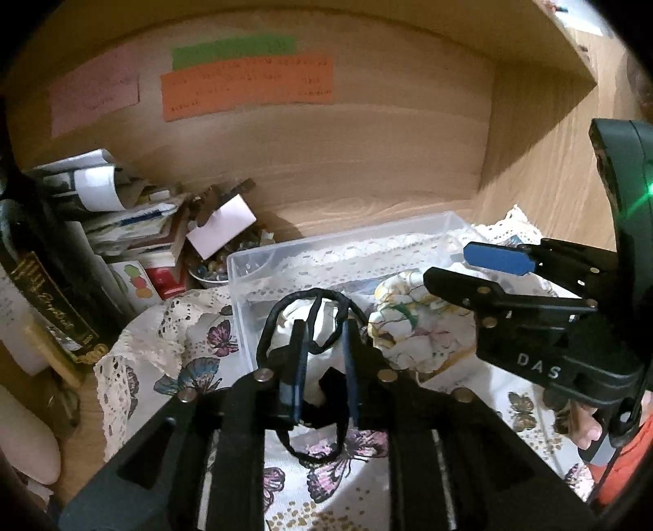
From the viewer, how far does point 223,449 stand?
1.82 inches

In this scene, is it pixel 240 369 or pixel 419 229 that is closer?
pixel 240 369

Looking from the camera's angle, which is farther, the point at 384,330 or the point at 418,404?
the point at 384,330

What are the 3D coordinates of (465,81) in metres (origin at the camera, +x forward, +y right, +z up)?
(0.282, 0.228, 0.300)

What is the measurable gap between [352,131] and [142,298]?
1.038 feet

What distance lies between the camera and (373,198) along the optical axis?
36.9cm

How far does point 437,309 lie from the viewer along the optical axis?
17.0 centimetres

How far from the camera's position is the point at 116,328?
6.48 inches

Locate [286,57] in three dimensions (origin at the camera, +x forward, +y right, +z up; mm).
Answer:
(214, -46, 237)

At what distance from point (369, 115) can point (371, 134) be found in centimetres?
2.8

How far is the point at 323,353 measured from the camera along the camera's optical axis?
0.502 ft

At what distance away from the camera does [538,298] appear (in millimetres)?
85

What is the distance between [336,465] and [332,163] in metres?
0.329

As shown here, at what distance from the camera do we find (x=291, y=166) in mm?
301

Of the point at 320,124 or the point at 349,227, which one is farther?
the point at 349,227

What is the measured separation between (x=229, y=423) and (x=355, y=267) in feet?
0.842

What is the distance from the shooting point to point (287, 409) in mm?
69
